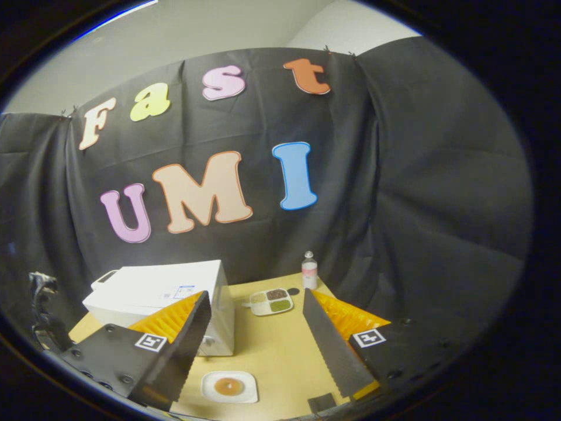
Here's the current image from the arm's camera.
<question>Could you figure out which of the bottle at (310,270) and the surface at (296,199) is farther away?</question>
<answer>My answer is the surface at (296,199).</answer>
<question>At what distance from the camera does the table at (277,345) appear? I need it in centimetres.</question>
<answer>The table at (277,345) sits about 42.4 cm away.</answer>
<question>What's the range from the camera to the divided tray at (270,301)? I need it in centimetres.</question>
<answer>Estimated at 64.4 cm.</answer>
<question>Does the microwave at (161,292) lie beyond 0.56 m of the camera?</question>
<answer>no</answer>
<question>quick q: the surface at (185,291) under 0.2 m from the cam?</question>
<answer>no</answer>
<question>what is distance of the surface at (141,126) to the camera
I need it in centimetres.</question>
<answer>Estimated at 58.1 cm.</answer>
